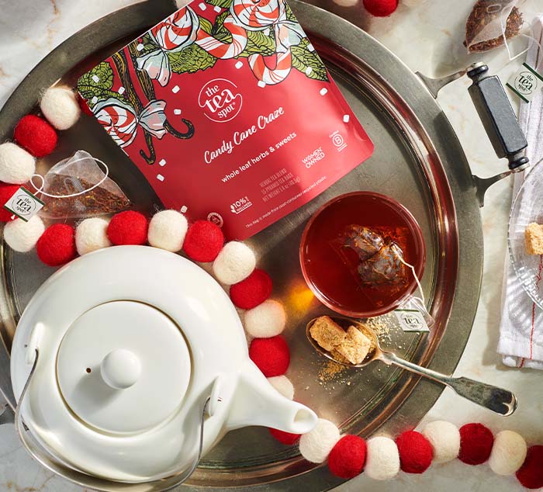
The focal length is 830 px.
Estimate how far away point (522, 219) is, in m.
0.563
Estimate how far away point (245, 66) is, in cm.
52.9
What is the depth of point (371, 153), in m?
0.544
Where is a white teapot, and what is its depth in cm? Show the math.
Position in the image: (136, 372)
Endpoints: (13, 351), (316, 416)
Size in pixels = √((316 − 13)² + (416 − 351)²) = 310 px
Physical size ≈ 17.3 cm
Depth = focal length × physical size / size in pixels = 830 × 17.3 / 310 = 46.3 cm
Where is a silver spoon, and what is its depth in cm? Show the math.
Position in the image: (456, 384)
Endpoints: (307, 325), (515, 407)
Size in pixels = √((515 − 307)² + (407 − 325)²) = 224 px
Physical size ≈ 14.3 cm
Depth = focal length × physical size / size in pixels = 830 × 14.3 / 224 = 53.0 cm
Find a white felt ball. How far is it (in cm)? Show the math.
Position in the image: (319, 441)
Endpoints: (306, 459), (333, 424)
Size in pixels = √((333 − 306)² + (459 − 424)²) = 44 px
Physical size ≈ 2.8 cm
Depth = focal length × physical size / size in pixels = 830 × 2.8 / 44 = 52.8 cm
